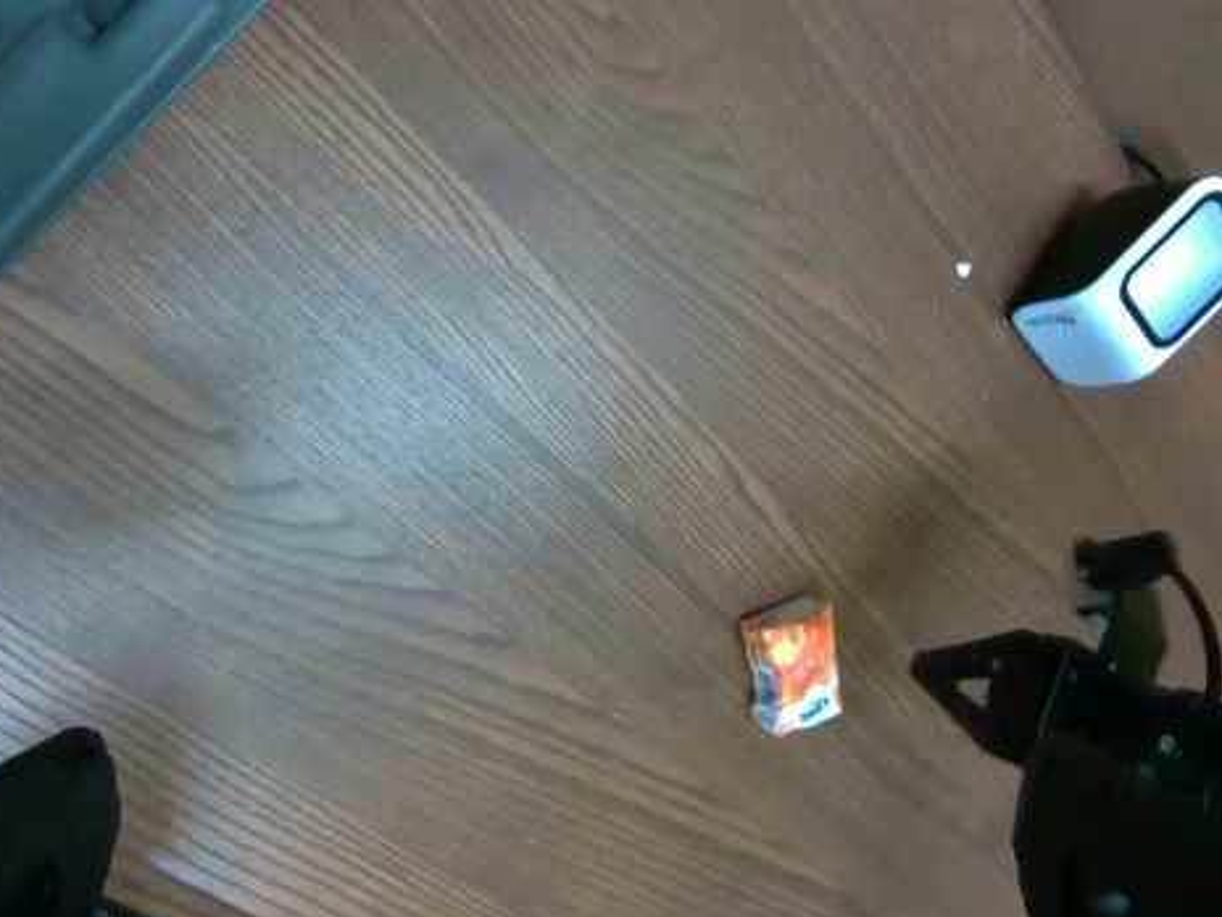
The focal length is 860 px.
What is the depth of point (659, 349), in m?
0.474
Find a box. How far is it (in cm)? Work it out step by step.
Pixel: (788, 662)
Edge pixels: (784, 601), (802, 729)
Span in the image = √((802 − 784)² + (729 − 601)²) = 129 px
True span ≈ 8.1 cm
Distance from the camera = focal length × true span ÷ span in the image = 860 × 8.1 ÷ 129 = 54.0 cm
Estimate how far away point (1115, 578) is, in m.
0.430
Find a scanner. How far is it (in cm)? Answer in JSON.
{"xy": [1136, 280], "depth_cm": 53.0}
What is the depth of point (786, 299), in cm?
50.3
